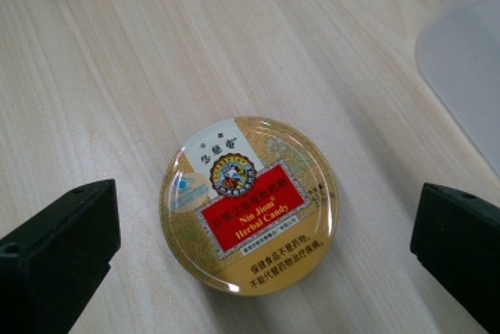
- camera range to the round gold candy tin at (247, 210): 4.6 inches.
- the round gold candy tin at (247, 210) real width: 2.7 inches.
